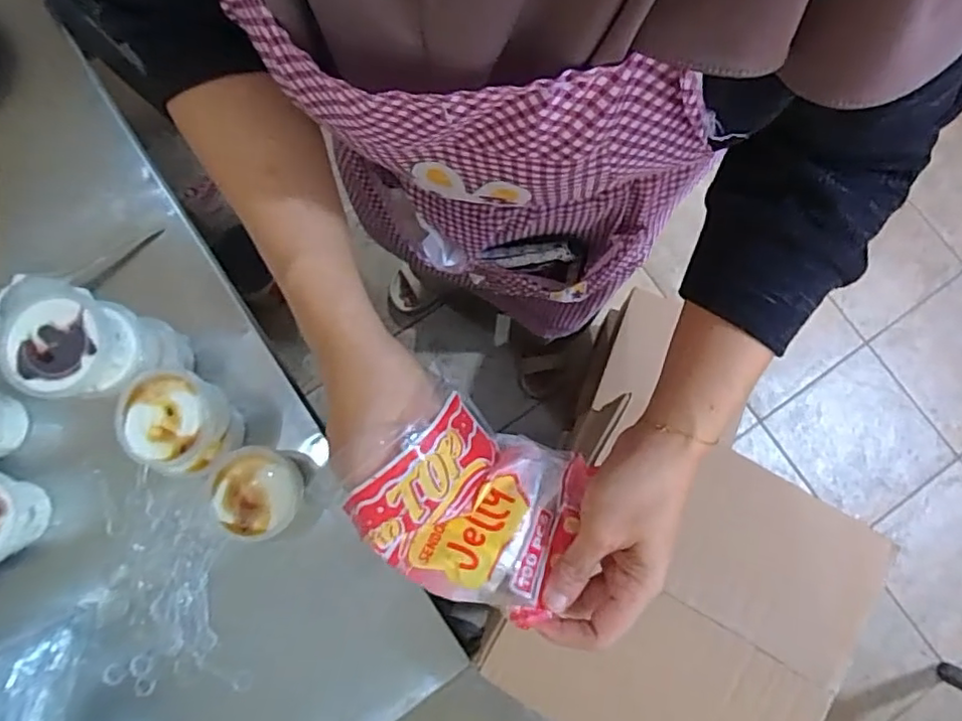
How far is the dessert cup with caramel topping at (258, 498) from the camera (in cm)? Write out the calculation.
Endpoints: (211, 492), (304, 492)
Physical size ≈ 8.0 cm
Size in pixels = 304 - 211 = 93 px
Focal length ≈ 610 px
Distance = focal length · physical size / size in pixels = 610 · 8.0 / 93 = 52.5 cm
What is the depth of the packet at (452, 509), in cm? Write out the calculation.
Endpoints: (344, 507), (544, 613)
Physical size ≈ 13.2 cm
Size in pixels = √((544 - 344)² + (613 - 507)²) = 226 px
Distance = focal length · physical size / size in pixels = 610 · 13.2 / 226 = 35.6 cm
